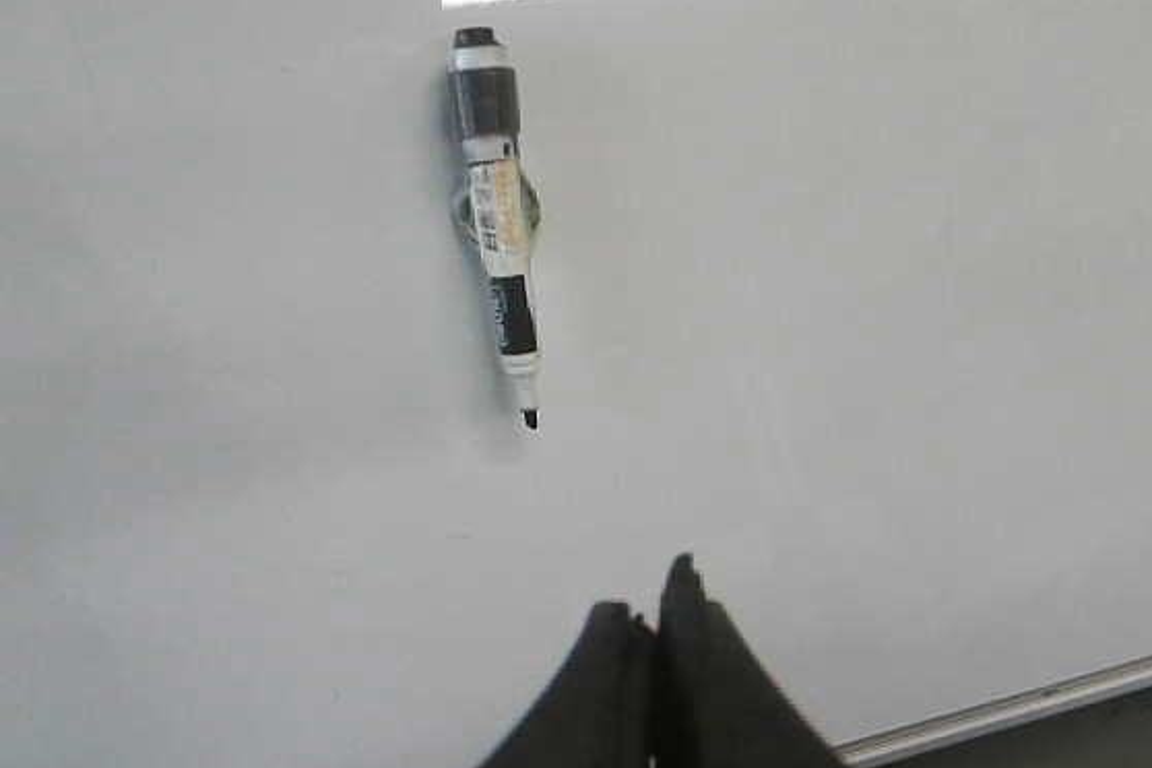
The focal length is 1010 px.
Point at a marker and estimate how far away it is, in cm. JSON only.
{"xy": [480, 71], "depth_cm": 33.1}
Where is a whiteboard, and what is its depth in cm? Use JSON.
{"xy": [930, 292], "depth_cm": 42.5}
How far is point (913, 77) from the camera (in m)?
0.390
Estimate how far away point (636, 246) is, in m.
0.389
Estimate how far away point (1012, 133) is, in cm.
40.9
